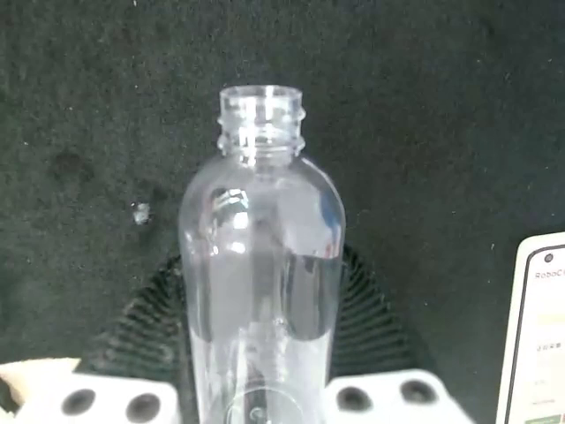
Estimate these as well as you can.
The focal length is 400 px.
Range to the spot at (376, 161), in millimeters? Somewhere near 187 mm.
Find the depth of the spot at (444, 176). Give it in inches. 8 in, roughly.
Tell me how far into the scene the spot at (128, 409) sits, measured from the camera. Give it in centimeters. 7 cm, roughly.
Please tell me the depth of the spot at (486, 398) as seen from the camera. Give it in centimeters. The camera is 24 cm from the spot at (486, 398).
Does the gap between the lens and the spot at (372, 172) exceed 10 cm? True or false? True.
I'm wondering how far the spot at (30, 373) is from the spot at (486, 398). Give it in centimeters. About 25 cm.
